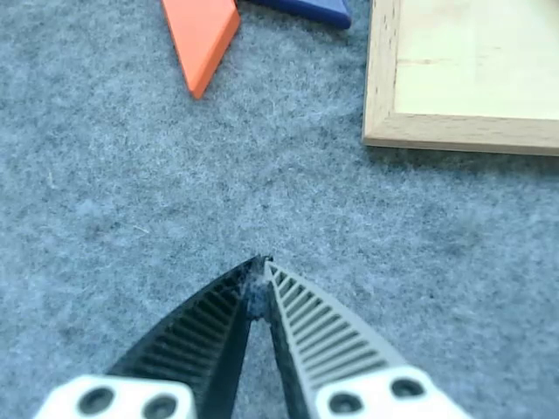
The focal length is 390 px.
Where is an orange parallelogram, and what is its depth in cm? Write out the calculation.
Pixel: (203, 25)
Endpoints: (176, 50), (235, 32)
Span in pixels = sqrt((235 - 176)^2 + (50 - 32)^2) = 62 px
Actual span: about 2.2 cm
Distance = focal length * actual span / span in pixels = 390 * 2.2 / 62 = 13.8 cm
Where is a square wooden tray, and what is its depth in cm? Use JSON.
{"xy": [463, 72], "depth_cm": 13.4}
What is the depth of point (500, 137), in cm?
12.6
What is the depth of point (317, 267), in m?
0.13
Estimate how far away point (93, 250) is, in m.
0.14
